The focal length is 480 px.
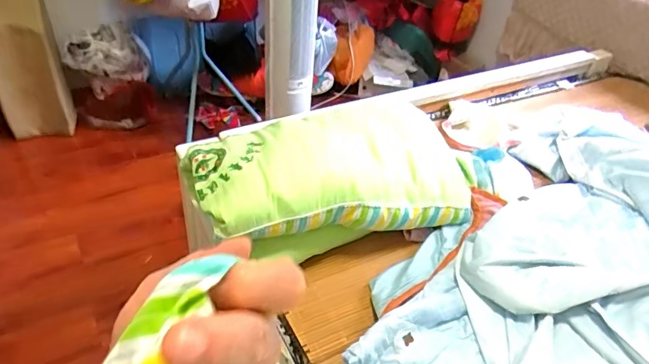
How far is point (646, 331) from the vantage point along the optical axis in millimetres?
645

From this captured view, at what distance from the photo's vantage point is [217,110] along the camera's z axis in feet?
6.05

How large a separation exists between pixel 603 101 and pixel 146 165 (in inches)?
57.39

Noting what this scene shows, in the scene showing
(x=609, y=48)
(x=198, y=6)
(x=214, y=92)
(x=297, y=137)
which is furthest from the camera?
(x=214, y=92)

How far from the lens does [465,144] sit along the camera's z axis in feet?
3.98

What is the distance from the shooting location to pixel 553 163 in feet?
3.74

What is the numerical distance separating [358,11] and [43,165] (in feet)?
4.18

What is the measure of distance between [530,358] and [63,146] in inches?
64.23

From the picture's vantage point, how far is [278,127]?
0.92 meters

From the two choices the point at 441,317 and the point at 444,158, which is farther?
the point at 444,158

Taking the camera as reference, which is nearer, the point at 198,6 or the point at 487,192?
the point at 487,192

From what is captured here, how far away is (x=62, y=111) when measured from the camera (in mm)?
1632

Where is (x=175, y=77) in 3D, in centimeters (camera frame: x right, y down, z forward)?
(-53.3, -37.5, 170.8)

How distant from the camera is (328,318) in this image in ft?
2.67

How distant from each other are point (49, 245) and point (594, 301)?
138.5cm

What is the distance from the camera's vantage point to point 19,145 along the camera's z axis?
164.4cm

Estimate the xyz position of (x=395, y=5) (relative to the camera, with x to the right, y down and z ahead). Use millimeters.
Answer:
(273, -680, 1841)

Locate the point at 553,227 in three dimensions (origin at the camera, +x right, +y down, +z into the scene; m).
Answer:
(0.402, 0.079, 0.837)

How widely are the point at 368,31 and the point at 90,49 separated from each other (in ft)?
3.27

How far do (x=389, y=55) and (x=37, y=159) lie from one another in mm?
1402

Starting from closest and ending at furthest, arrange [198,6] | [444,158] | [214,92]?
[444,158] < [198,6] < [214,92]

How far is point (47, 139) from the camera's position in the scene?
167.5 cm

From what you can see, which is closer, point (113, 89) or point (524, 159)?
point (524, 159)
